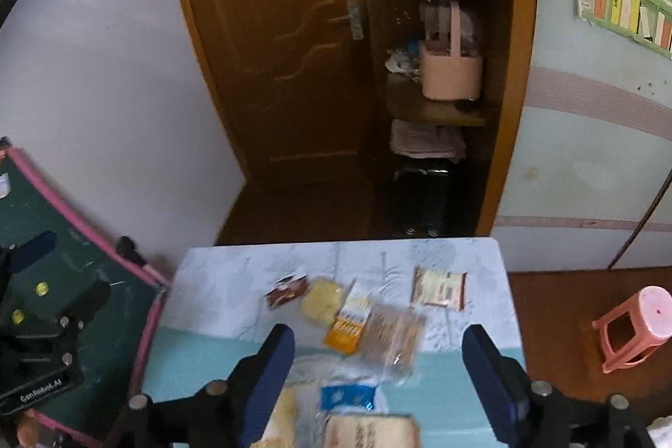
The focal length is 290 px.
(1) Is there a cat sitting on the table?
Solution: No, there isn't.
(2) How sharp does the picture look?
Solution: It looks rather soft and slightly blurry, so small print on the packets is hard to read.
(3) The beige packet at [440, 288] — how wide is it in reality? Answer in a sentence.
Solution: I'd put it at 8.5 cm.
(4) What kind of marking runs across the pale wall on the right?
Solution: A pinkish horizontal band runs across it.
